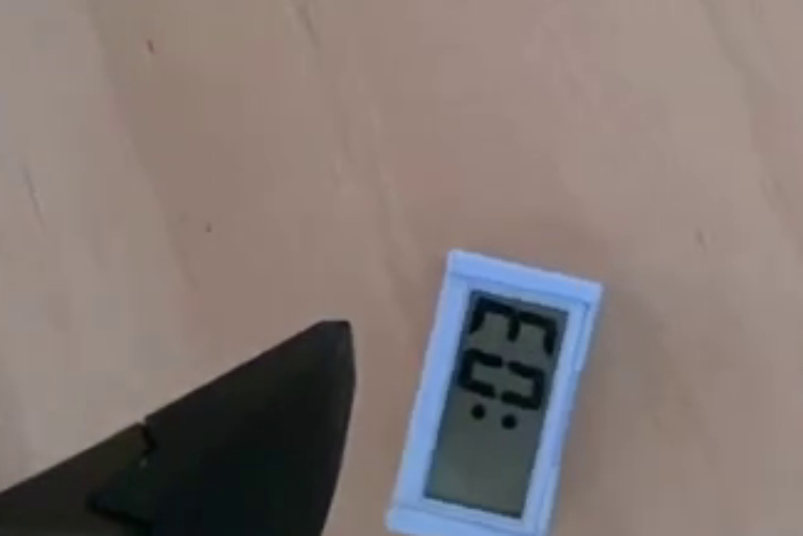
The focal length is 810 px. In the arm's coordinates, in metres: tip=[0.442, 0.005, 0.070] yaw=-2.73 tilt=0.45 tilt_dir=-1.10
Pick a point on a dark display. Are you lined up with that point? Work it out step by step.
Dark display: at (490, 403)
Going straight down, the gripper lands at: (573, 328)
Gap right in the image ~ -0.018 m
Gap up in the image ~ -0.016 m
Image right, in the arm's axes = (cos(yaw), sin(yaw)) = (cos(-2.73), sin(-2.73)) = (-0.916, -0.400)
Image up, in the arm's axes = (-sin(yaw), cos(yaw)) = (0.400, -0.916)
Move = gap right * image right + gap up * image up = -0.018 * (-0.916, -0.400) + (-0.016) * (0.400, -0.916) = (0.010, 0.022) m
Goal = tip + move = (0.442, 0.005) + (0.010, 0.022) = (0.452, 0.027) m
Length of the move = sqrt(0.010**2 + 0.022**2) = 0.024 m
Lined up (within 0.02 m)? 0.024 >= 0.02, so no
